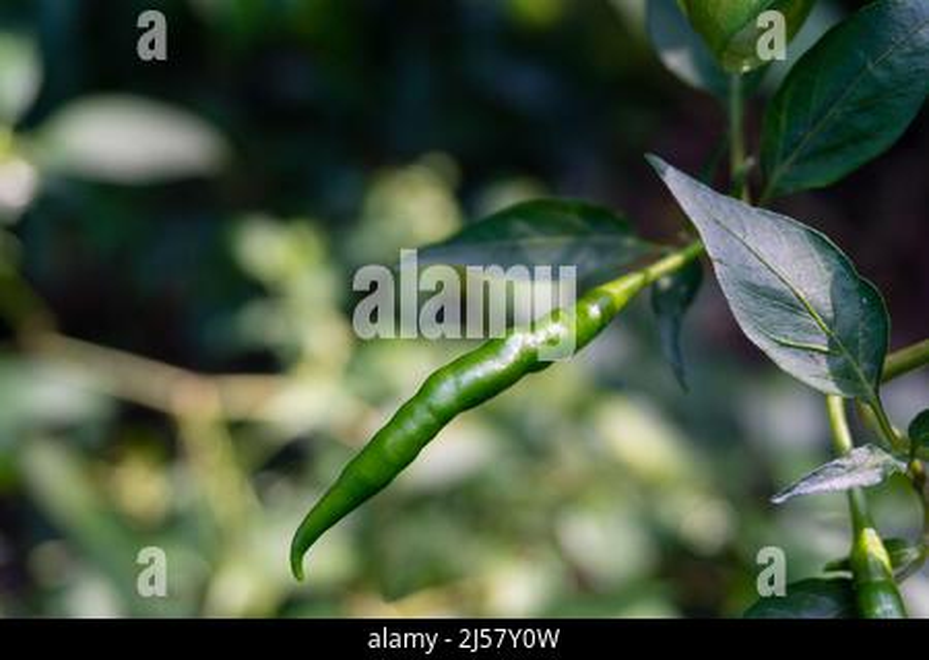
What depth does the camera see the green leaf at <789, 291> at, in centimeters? About 32.6 centimeters.
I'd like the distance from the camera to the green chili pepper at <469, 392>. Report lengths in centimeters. I'd say 33.3 centimeters.
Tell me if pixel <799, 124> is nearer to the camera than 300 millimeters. Nope.
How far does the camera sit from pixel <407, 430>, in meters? Around 0.329 meters.
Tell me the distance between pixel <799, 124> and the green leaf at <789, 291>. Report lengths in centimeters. My estimate is 5.2 centimeters.
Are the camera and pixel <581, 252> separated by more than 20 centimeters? Yep.
